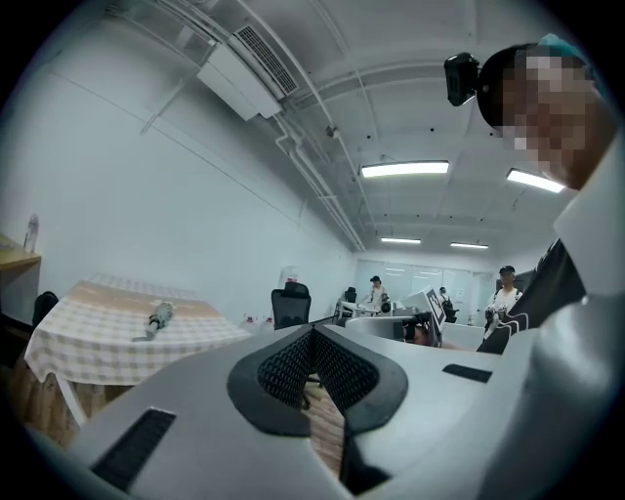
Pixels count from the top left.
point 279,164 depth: 6.5 feet.
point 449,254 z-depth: 13.4 feet.
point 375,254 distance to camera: 17.0 feet.
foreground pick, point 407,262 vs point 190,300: Point 190,300.
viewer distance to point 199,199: 3.7 feet.
